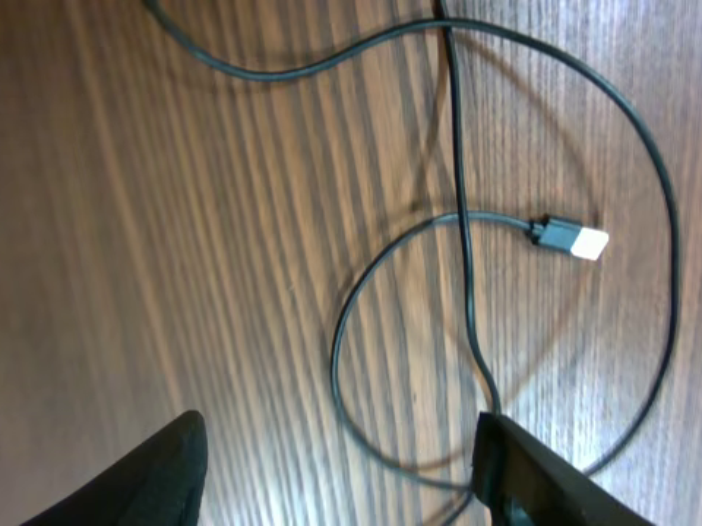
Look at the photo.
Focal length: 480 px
From the camera, how far is pixel column 607, row 126, in mm? No need to be exact. Answer: 200
Report the depth value at pixel column 500, row 349. [mm] No need to be exact. Answer: 221
I'd like the distance from the camera to pixel column 679, row 203. [mm] No need to be exact. Answer: 212
Depth of pixel column 69, row 116 from the viewer, in mm? No need to be exact. Answer: 179
